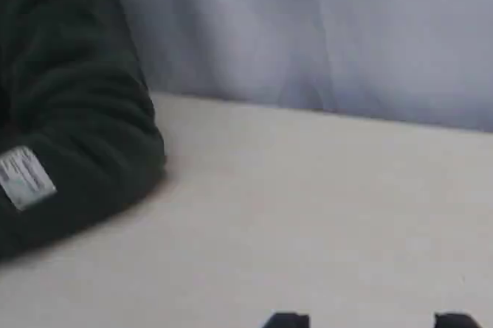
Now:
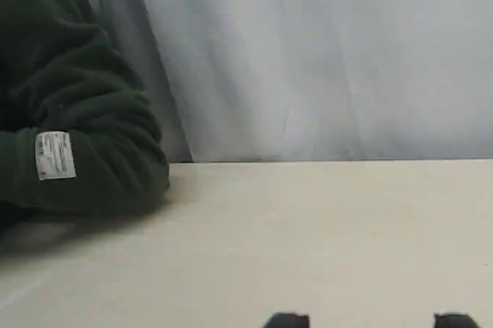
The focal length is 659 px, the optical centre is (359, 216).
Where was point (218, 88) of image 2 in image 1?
[178, 14]
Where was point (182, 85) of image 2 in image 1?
[136, 5]
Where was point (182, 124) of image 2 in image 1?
[136, 48]
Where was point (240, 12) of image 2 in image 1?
out of view
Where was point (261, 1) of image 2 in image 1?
out of view
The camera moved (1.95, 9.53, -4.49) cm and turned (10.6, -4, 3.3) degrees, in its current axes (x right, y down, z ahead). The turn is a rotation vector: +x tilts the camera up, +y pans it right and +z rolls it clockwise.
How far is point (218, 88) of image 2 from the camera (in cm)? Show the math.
In image 1: (178, 14)
Lens distortion: small
With the camera's turn undone = (178, 14) rotated by (-10.6, 4, -3.3) degrees = (225, 153)
Shift in y = 153 - 88 = 65 px
Pixels from centre = 153 - 216 = -63 px
Depth = (focal length × move down - pixels from centre × move ahead) / shift = (659 × 9.53 - (-63) × (-4.49)) / 65 = (6280.27 - 282.87) / 65 = 5997.4 / 65 = 92.3 cm
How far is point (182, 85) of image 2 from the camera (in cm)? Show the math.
In image 1: (136, 5)
Lens distortion: small
With the camera's turn undone = (136, 5) rotated by (-10.6, 4, -3.3) degrees = (186, 147)
Shift in y = 147 - 85 = 62 px
Pixels from centre = 147 - 216 = -69 px
Depth = (focal length × move down - pixels from centre × move ahead) / shift = (659 × 9.53 - (-69) × (-4.49)) / 62 = (6280.27 - 309.81) / 62 = 5970.46 / 62 = 96.3 cm
